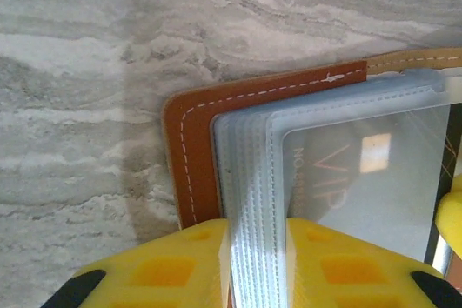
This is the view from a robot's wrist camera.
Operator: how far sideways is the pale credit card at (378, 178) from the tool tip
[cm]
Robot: 3.5 centimetres to the right
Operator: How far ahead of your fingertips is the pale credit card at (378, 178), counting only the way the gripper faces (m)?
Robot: 0.010 metres
